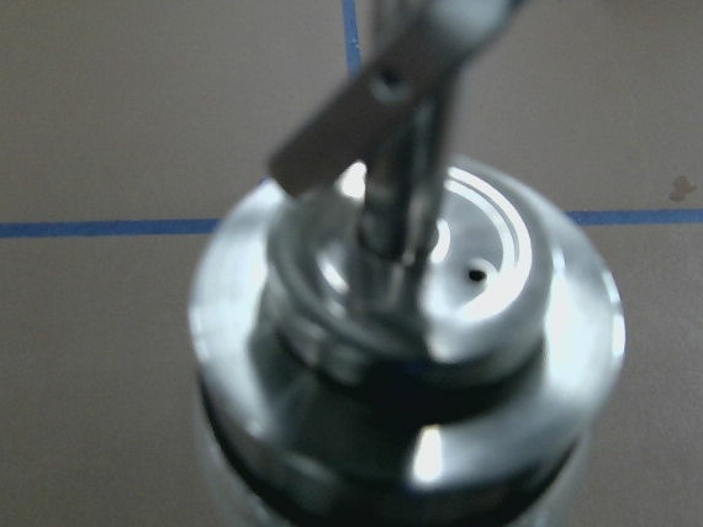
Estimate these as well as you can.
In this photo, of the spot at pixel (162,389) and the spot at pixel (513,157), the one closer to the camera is the spot at pixel (162,389).
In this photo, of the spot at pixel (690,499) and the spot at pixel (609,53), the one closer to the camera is the spot at pixel (690,499).
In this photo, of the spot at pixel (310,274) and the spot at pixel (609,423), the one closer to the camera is the spot at pixel (310,274).
